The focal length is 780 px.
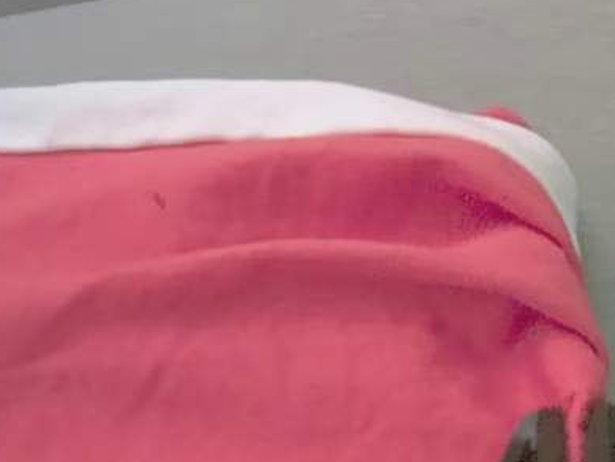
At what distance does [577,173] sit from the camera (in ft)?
0.671

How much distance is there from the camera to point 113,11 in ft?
1.066

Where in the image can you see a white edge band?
[108,116]

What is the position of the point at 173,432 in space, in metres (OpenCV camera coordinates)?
(-0.027, 0.041, 0.169)

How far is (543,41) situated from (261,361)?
146 mm

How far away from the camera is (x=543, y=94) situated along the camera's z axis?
233 millimetres

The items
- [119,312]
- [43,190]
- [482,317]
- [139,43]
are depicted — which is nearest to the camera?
[482,317]

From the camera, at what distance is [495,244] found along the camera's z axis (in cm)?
16.6

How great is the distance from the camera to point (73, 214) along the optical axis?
8.60 inches

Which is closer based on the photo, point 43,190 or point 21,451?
point 21,451

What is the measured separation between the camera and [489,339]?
0.158 meters

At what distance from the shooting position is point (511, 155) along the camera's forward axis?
18.5 centimetres

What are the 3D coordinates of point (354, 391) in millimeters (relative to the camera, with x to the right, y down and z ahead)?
(9, 32, 162)

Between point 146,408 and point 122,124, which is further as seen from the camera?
point 122,124

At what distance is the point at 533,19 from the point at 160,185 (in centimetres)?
13.4

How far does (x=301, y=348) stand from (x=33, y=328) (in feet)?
0.198

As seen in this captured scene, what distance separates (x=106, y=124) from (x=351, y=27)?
0.088m

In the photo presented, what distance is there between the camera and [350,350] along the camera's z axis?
0.550 ft
